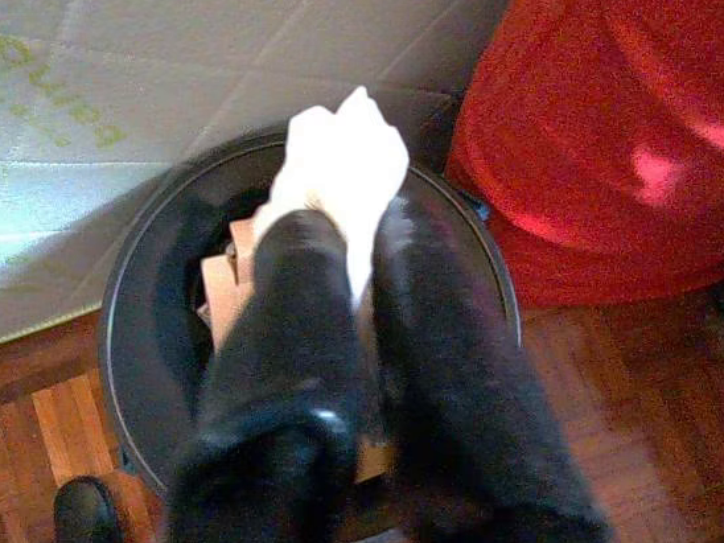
[INFO] the spot at pixel (659, 526) distance from lens: 57 cm.
[INFO] the spot at pixel (566, 134) depth from viewpoint: 26 cm.
[INFO] estimated depth of the spot at pixel (632, 155): 25 cm.
[INFO] closer one (the spot at pixel (23, 66), the spot at pixel (140, 427)): The spot at pixel (23, 66).
[INFO] far object the spot at pixel (420, 33) vs the spot at pixel (147, 68): The spot at pixel (420, 33).
